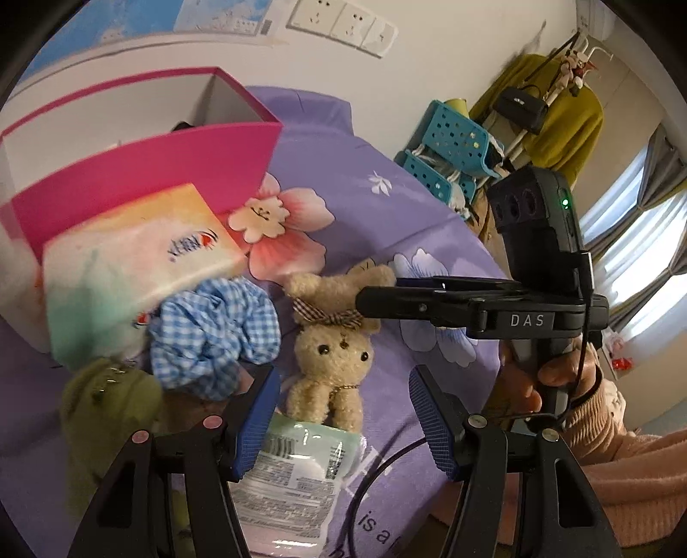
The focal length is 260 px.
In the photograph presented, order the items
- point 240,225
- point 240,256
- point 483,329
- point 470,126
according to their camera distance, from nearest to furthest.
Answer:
point 483,329 → point 240,256 → point 240,225 → point 470,126

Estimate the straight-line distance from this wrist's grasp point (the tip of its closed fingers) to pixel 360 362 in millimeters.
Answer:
22

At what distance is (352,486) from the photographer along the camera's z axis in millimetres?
138

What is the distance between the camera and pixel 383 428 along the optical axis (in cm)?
17.1

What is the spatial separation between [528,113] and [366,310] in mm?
1061

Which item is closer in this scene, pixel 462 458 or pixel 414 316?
pixel 462 458

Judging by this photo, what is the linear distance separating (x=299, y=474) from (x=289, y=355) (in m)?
0.080

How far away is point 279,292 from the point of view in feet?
0.636

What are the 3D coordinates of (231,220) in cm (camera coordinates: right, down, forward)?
(-10.0, -6.9, 21.2)

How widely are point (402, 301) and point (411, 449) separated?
0.385ft

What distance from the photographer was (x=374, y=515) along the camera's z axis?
0.131m

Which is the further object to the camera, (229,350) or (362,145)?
(362,145)

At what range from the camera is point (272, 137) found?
17.1 centimetres

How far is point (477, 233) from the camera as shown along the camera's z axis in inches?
40.62

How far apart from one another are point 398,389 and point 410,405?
16mm

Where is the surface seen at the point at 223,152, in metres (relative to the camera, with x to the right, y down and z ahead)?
(-0.086, -0.104, 0.153)

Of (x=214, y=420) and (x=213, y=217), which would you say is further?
(x=213, y=217)

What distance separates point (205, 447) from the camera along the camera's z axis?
0.199 ft

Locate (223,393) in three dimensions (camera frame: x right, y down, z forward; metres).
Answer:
(-0.062, 0.049, 0.120)

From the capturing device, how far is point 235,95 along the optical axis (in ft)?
0.611

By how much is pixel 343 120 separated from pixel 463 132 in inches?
16.15

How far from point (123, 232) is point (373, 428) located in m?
0.202

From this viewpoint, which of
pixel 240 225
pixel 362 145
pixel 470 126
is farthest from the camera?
pixel 470 126

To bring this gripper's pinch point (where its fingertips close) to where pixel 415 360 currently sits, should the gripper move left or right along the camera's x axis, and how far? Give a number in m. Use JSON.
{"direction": "right", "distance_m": 0.061}

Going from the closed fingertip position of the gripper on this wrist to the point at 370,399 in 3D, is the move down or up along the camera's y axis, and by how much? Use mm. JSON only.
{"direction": "down", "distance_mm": 38}

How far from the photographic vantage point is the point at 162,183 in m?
0.134

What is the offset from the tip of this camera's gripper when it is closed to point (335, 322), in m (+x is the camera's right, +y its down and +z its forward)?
(-0.005, -0.020, 0.031)
